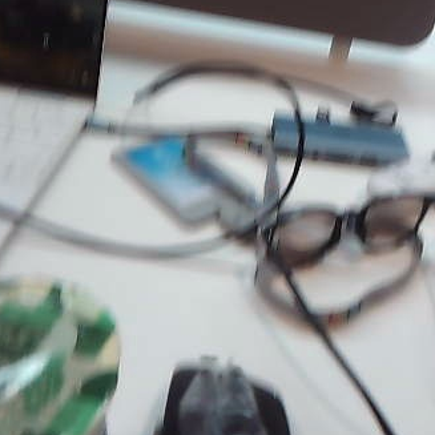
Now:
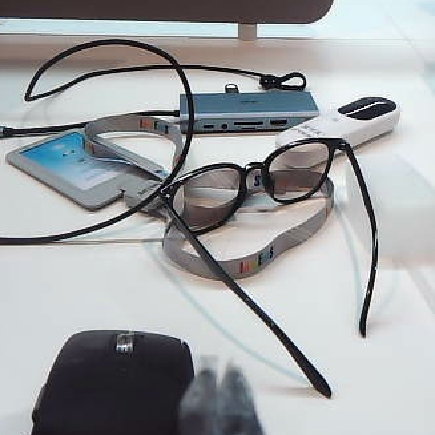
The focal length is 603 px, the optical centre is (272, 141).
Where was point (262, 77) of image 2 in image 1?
[354, 101]
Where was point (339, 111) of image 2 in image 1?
out of view
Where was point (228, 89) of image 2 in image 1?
[320, 111]
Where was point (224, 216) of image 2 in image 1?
[314, 259]
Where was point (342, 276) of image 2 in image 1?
[427, 343]
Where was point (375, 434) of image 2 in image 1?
out of view
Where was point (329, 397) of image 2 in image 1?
out of view
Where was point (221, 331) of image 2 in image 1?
[308, 383]
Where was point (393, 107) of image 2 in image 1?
out of view
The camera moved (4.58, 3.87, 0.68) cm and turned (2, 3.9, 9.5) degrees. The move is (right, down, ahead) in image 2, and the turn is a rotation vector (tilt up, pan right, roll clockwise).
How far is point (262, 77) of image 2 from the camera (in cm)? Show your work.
In image 1: (354, 101)
Lens distortion: small
Corrected for the turn = (354, 101) rotated by (-2, -3.9, -9.5) degrees = (307, 113)
Parallax in x = 307 - 262 = 45 px
Pixels from centre = 307 - 272 = 35 px
Depth = (focal length * move right - pixels from centre * move ahead) / parallax = (603 * 4.58 - 35 * 0.68) / 45 = (2761.74 - 23.8) / 45 = 2737.94 / 45 = 60.8 cm
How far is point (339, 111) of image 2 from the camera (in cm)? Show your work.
In image 1: out of view, so can't triangulate
Depth by eye ~ 50.5 cm
